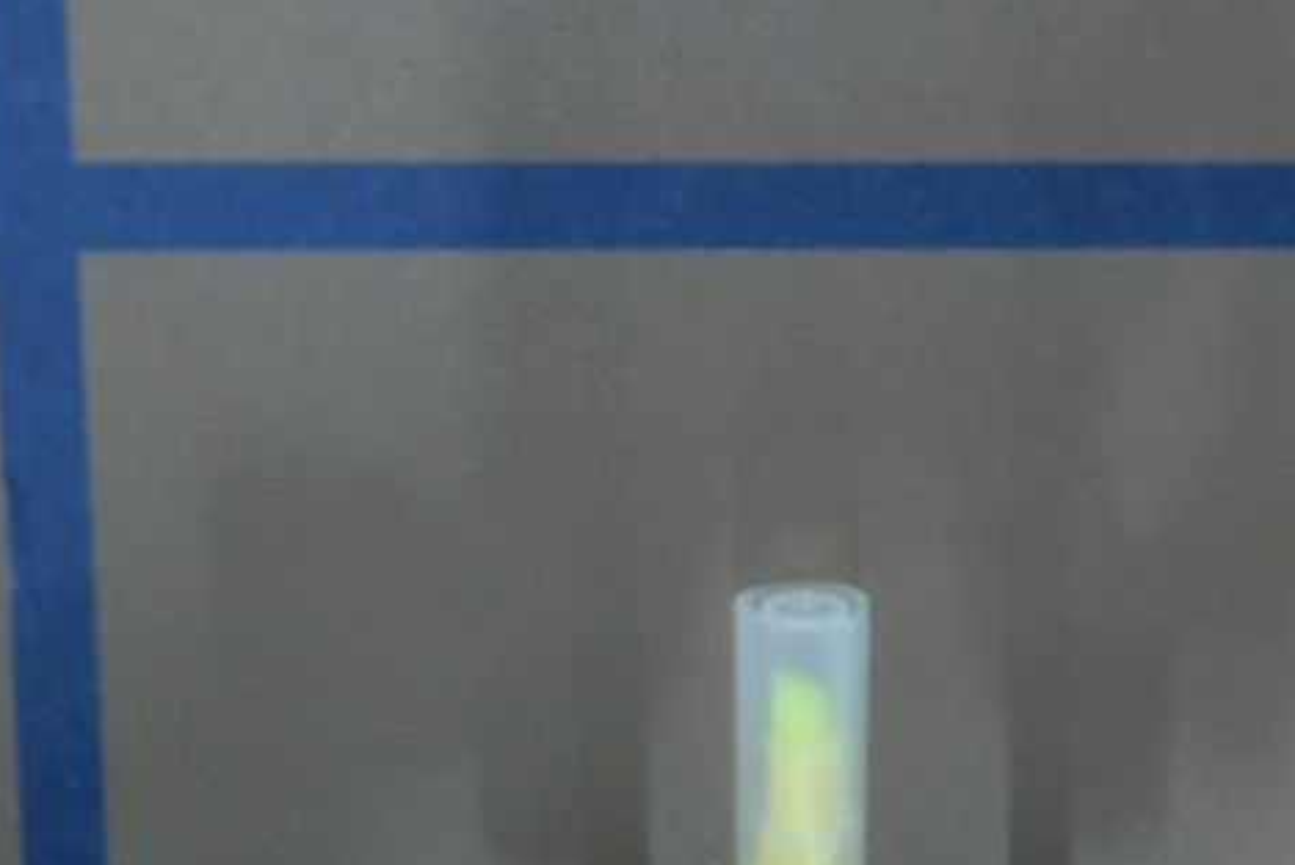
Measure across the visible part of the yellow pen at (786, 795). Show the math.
Actual size ≈ 1.5 cm
Opposite edges: (738, 795), (865, 795)
Apparent size = 865 - 738 = 127 px
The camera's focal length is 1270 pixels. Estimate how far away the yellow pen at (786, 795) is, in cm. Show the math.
Depth = focal length × actual size / apparent size = 1270 × 1.5 / 127 = 15.0 cm
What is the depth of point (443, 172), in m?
0.146
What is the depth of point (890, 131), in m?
0.147
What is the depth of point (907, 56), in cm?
14.7
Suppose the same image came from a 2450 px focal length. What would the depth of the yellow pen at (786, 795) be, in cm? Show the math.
Depth = focal length × actual size / apparent size = 2450 × 1.5 / 127 = 28.9 cm
